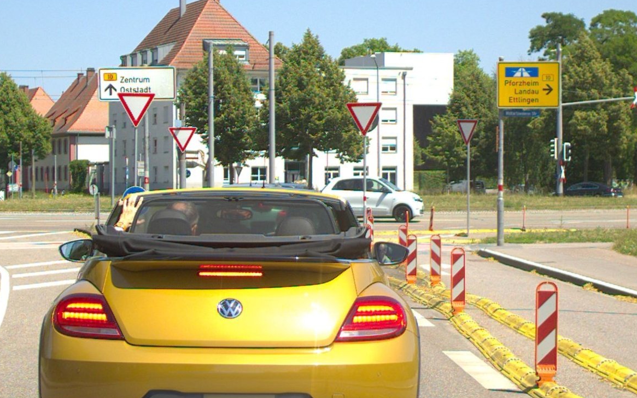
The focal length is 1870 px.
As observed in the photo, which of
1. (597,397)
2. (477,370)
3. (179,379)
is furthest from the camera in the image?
(477,370)

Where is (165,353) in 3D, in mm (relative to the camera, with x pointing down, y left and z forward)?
(667, 661, 8108)

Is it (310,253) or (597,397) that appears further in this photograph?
(597,397)

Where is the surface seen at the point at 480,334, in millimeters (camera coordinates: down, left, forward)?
(1306, -1567, 18135)

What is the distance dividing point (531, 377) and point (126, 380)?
6394 millimetres

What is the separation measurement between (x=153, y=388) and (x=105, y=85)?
36.5 metres

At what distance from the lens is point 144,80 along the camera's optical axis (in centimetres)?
4445

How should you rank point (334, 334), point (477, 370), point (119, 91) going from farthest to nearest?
point (119, 91)
point (477, 370)
point (334, 334)

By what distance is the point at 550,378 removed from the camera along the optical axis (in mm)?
13956

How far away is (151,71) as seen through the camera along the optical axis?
44.5 m

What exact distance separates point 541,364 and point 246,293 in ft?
21.6

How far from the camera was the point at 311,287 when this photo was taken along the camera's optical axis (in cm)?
837

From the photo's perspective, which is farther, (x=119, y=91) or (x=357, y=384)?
(x=119, y=91)

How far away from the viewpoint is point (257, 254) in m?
8.55

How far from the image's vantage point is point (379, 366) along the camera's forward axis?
8172mm

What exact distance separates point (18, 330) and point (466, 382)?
6.16 m

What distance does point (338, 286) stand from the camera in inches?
330

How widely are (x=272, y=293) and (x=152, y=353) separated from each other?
23.9 inches

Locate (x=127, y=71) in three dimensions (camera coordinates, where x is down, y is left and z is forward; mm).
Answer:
(-3012, 4529, 44402)

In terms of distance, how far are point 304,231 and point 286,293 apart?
4.16 ft

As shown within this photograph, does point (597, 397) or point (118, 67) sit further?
point (118, 67)

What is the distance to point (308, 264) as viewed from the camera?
8515mm

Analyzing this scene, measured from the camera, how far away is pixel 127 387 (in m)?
8.01
